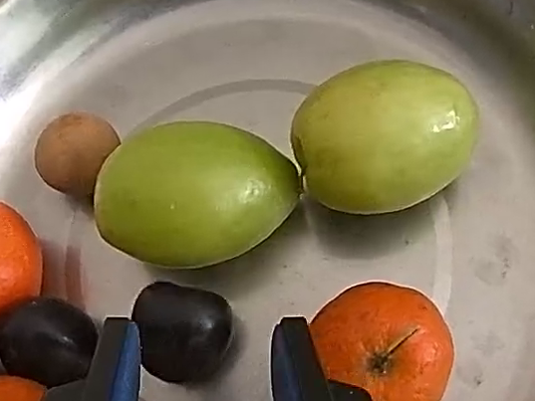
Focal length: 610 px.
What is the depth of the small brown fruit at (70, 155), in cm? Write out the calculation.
Real span ≈ 2.5 cm
Endpoints: (55, 190), (90, 114)
Apparent span = √((90 - 55)² + (190 - 114)²) = 84 px
Depth = focal length × real span / apparent span = 610 × 2.5 / 84 = 18.2 cm
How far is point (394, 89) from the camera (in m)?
0.144
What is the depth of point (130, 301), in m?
0.176
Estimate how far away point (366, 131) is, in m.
0.143
